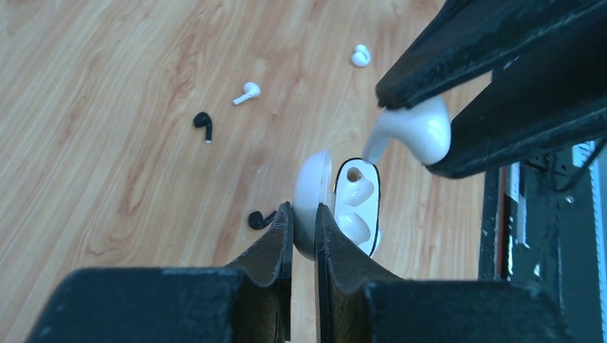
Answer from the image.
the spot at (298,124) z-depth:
34.2cm
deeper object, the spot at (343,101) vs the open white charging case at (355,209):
the spot at (343,101)
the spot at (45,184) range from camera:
27.3cm
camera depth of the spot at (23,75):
29.7cm
